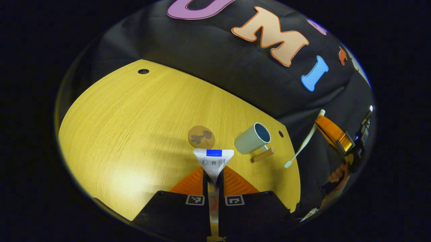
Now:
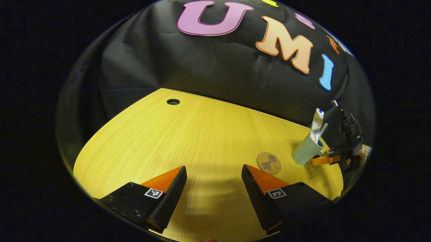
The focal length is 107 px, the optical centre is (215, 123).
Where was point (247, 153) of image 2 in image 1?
[183, 123]
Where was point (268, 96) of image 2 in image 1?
[236, 78]
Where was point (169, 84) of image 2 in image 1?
[148, 56]
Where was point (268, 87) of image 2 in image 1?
[237, 69]
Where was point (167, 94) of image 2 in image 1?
[143, 64]
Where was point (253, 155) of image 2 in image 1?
[188, 126]
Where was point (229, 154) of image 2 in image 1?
[163, 119]
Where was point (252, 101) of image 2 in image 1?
[218, 79]
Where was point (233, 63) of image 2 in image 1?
[206, 42]
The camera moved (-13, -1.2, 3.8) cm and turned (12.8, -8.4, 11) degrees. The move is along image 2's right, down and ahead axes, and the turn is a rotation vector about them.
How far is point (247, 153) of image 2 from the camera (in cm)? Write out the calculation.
Match in image 1: (183, 123)
Lens distortion: too large to triangulate
Estimated depth ≈ 26.7 cm
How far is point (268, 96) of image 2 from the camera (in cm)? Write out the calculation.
Match in image 1: (236, 78)
Lens distortion: too large to triangulate
Estimated depth ≈ 48.4 cm
